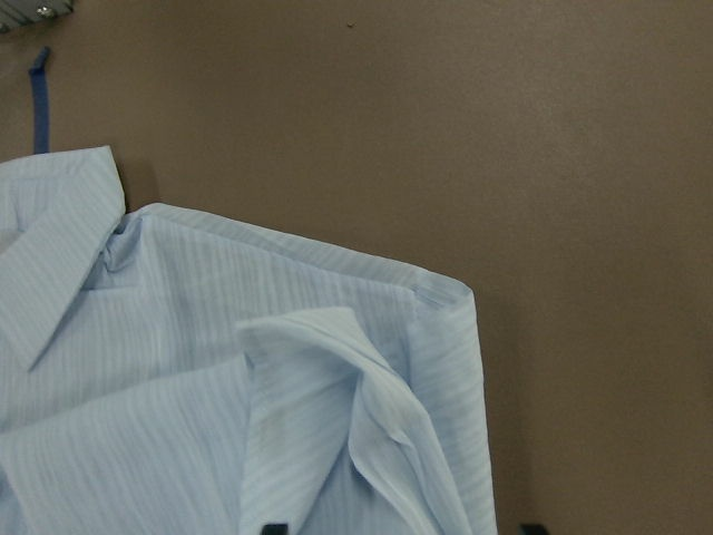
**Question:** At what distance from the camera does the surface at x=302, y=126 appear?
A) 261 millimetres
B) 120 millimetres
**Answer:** A

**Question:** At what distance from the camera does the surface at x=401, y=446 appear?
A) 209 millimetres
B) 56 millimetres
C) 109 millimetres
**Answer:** A

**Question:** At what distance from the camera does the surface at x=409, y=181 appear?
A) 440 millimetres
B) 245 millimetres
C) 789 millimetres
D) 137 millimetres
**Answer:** B

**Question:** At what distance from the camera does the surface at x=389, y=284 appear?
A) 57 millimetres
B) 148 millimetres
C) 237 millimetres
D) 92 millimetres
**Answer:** C

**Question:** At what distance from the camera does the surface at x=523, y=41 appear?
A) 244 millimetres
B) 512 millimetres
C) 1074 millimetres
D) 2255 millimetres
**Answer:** A

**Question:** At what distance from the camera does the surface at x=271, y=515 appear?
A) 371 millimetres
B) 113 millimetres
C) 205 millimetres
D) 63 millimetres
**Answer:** C

